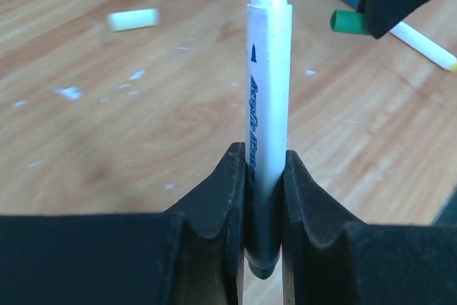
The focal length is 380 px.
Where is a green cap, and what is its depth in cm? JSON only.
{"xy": [345, 22], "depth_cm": 21.3}
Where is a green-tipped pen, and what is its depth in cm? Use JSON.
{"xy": [268, 71], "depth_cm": 10.0}
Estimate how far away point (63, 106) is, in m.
0.228
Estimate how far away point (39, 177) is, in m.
0.208
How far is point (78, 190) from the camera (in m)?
0.210
